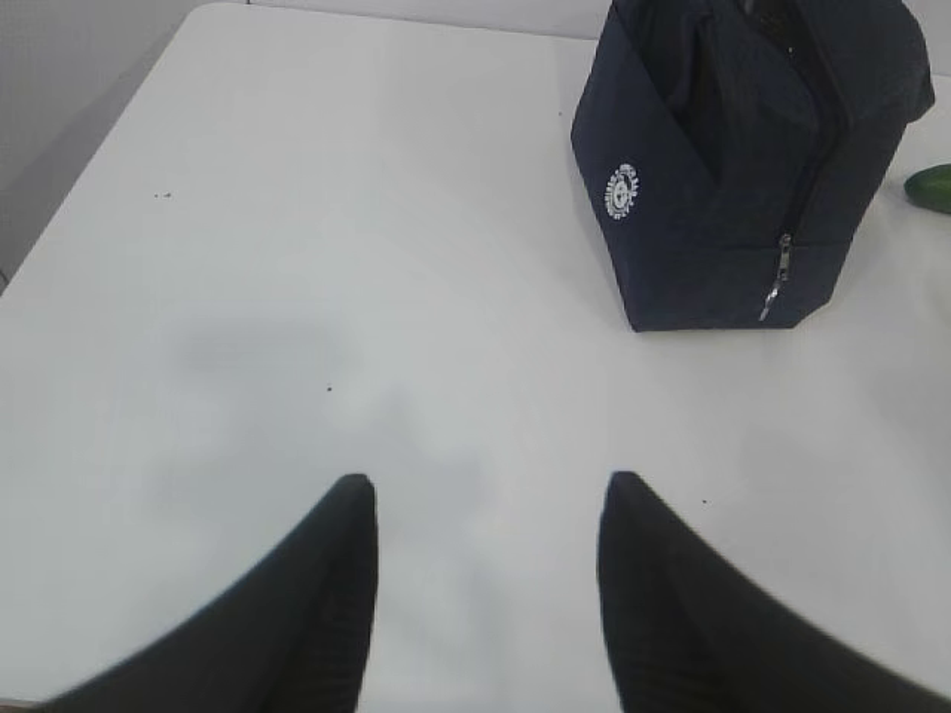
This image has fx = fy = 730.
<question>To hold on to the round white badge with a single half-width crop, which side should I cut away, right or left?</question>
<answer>left</answer>
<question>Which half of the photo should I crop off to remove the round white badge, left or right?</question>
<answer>right</answer>
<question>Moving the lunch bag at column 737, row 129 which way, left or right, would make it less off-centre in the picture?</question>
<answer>left</answer>
